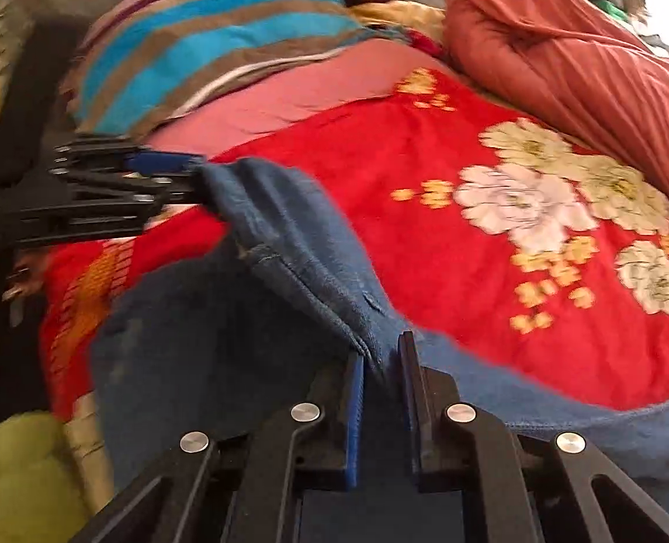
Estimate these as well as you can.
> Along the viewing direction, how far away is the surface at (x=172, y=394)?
18.8 centimeters
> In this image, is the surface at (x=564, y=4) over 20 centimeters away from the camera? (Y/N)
Y
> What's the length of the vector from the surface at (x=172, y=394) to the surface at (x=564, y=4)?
86.6 centimeters
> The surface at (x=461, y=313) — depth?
25.1 centimeters
